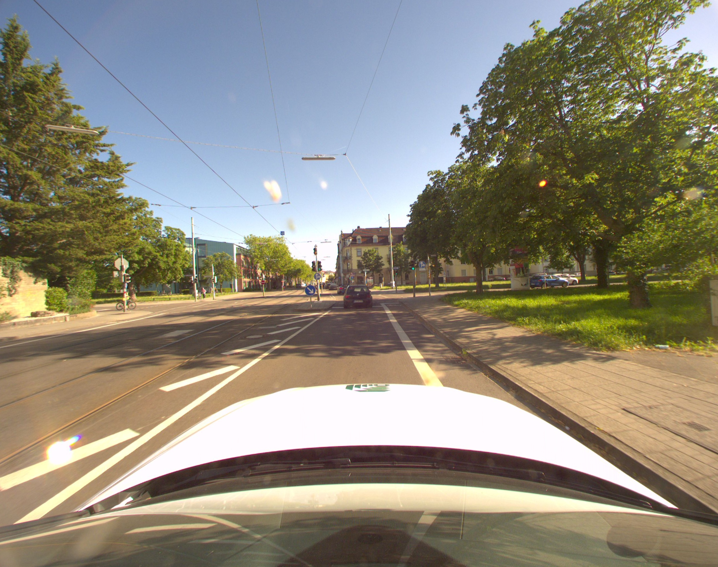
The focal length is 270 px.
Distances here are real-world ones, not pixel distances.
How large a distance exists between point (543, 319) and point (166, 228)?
43689mm

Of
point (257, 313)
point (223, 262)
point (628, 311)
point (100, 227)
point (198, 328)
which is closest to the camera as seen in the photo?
point (628, 311)

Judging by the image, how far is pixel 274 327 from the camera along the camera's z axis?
9.38 metres

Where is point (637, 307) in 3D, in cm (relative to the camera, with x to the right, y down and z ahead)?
(891, 83, 874)

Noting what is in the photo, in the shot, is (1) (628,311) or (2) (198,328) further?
(2) (198,328)

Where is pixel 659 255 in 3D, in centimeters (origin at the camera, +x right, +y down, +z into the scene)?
(705, -62, 641)

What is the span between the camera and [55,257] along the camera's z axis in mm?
17874

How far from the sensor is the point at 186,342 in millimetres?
7361

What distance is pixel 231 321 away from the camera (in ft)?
37.6

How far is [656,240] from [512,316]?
386 centimetres

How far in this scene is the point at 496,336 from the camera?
6494 millimetres

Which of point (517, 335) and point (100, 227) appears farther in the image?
point (100, 227)

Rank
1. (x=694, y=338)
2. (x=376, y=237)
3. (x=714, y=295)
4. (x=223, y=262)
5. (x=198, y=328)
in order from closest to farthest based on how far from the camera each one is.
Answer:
1. (x=694, y=338)
2. (x=714, y=295)
3. (x=198, y=328)
4. (x=223, y=262)
5. (x=376, y=237)

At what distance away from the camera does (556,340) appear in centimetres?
570

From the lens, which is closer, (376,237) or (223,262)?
(223,262)

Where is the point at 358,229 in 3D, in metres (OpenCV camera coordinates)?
(-1.58, -14.93, 77.68)

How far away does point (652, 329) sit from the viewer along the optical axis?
19.8 feet

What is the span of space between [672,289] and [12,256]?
2968 centimetres

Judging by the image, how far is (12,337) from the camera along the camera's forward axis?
33.2 ft

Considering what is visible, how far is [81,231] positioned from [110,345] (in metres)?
15.0

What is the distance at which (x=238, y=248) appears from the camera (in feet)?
255

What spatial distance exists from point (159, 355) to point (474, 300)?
1277cm

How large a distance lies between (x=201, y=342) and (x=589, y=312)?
454 inches
